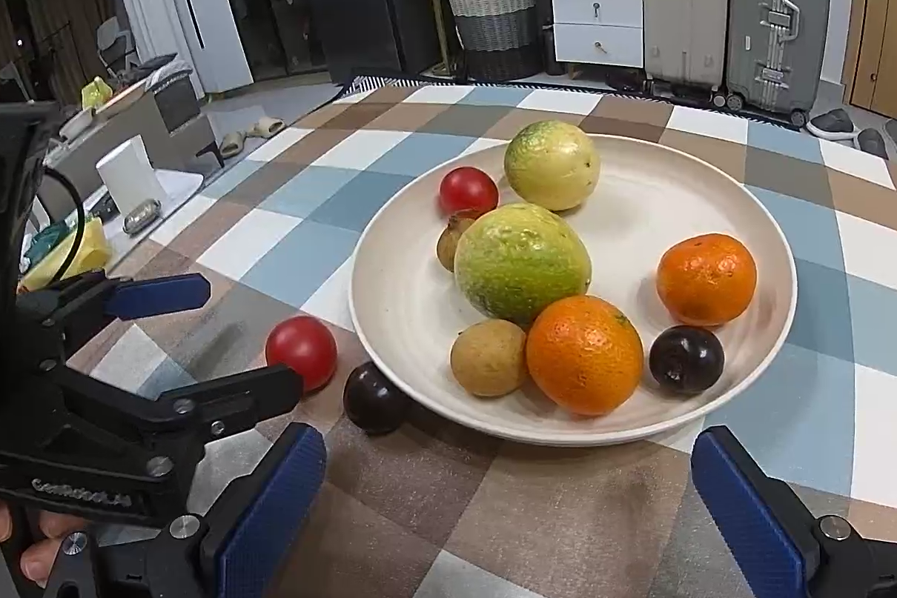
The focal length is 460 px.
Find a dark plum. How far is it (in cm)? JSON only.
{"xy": [376, 396], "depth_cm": 15.4}
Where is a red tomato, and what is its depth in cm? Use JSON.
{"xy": [302, 352], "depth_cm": 16.6}
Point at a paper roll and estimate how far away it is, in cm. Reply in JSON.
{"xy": [127, 176], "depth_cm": 49.6}
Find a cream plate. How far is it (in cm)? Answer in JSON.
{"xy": [769, 254], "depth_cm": 18.1}
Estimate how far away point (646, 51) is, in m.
1.388
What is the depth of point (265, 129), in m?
1.655
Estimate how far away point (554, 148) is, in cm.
21.1
